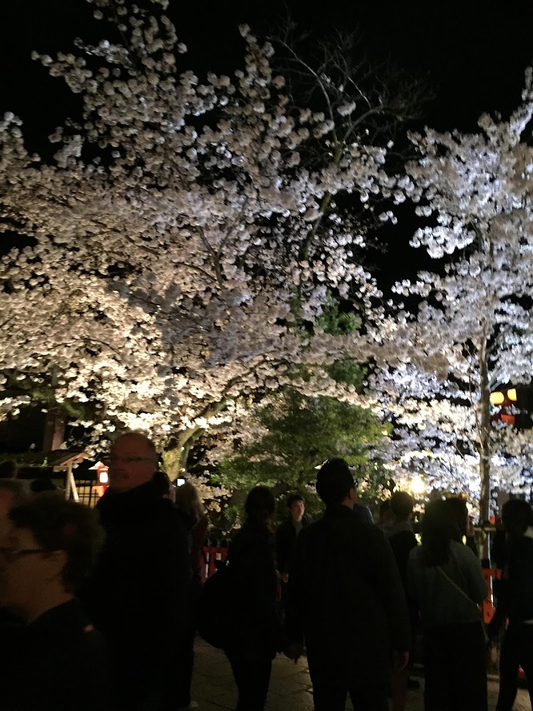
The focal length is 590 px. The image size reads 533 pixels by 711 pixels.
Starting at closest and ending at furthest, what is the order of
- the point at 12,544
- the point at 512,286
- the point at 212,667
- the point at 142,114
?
the point at 12,544, the point at 212,667, the point at 512,286, the point at 142,114

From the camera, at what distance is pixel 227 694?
4805 mm

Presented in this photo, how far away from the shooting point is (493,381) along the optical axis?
1105 cm

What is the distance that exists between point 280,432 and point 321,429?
875mm

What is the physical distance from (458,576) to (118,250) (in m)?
11.2

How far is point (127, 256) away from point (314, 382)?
16.8 feet

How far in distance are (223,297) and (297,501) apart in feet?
22.4

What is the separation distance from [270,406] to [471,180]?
614 cm

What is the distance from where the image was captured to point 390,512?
516cm

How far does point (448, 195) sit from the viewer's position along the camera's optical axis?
10.9 metres

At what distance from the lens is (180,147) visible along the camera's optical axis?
40.8 feet

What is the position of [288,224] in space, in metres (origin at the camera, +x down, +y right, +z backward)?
(-3.10, 0.51, -13.96)

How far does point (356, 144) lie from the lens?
1357cm

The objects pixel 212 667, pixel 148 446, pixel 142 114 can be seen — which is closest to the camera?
pixel 148 446

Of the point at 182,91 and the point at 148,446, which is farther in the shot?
the point at 182,91

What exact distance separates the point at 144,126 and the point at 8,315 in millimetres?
4943

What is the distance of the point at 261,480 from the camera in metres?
12.7

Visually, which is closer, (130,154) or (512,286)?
(512,286)

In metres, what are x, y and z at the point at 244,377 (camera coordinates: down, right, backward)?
(0.45, -0.46, -12.23)

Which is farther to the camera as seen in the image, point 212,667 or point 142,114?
point 142,114

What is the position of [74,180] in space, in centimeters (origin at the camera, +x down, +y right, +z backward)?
(-370, -407, -1253)

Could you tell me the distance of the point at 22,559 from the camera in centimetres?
145

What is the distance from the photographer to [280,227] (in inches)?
543
